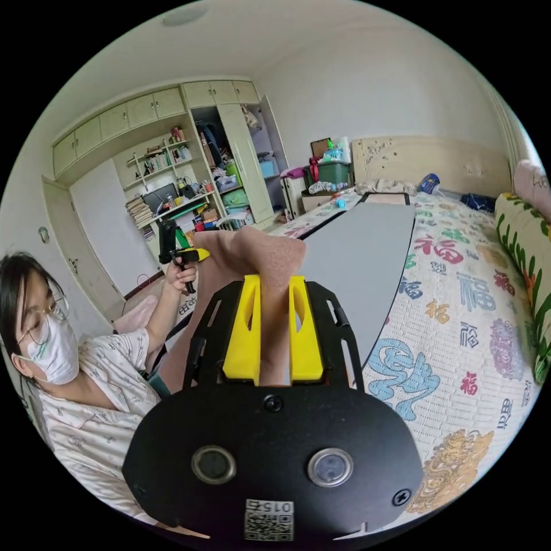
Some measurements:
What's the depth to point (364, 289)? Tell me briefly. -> Roughly 0.47 m.
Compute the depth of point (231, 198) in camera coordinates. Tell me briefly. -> About 2.81 m from the camera.
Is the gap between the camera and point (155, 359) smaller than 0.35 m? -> Nope.
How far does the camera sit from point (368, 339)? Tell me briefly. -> The depth is 0.34 m.
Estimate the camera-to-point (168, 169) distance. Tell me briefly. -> The depth is 2.28 m.
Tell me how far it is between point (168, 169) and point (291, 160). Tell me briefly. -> approx 2.45 m
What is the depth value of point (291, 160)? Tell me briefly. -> Maybe 2.73 m.
